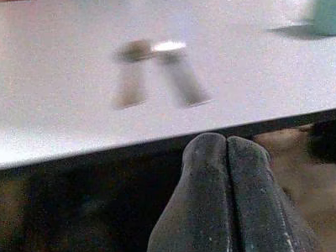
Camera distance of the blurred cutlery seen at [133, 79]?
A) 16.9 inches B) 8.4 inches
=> A) 16.9 inches
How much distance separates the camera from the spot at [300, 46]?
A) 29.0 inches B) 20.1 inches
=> B) 20.1 inches
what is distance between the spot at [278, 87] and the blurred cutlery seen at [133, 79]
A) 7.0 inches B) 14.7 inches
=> A) 7.0 inches
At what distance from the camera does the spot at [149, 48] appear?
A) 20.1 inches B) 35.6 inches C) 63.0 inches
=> A) 20.1 inches
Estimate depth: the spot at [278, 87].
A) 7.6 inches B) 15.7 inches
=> B) 15.7 inches
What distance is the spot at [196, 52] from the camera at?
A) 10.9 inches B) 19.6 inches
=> B) 19.6 inches
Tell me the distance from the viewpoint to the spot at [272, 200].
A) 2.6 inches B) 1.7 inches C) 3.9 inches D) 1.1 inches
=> A) 2.6 inches
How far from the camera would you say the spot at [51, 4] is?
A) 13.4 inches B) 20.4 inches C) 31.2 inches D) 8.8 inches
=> C) 31.2 inches
